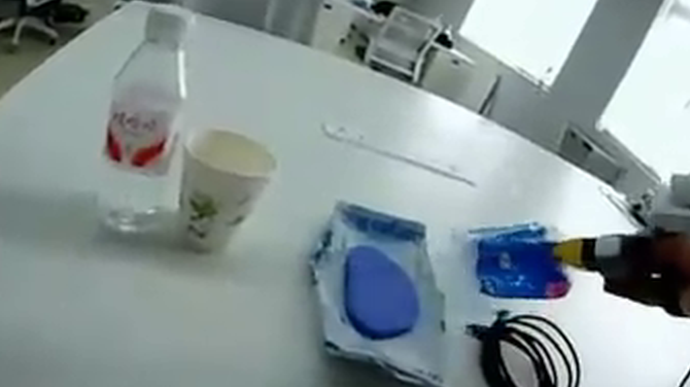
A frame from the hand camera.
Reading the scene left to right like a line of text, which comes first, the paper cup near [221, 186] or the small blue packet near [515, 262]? the paper cup
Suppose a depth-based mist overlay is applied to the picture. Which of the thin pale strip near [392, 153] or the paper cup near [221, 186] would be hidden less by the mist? the paper cup
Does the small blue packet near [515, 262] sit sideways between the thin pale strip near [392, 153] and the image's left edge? no
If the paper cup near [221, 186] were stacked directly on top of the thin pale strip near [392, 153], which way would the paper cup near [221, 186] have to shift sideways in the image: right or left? right
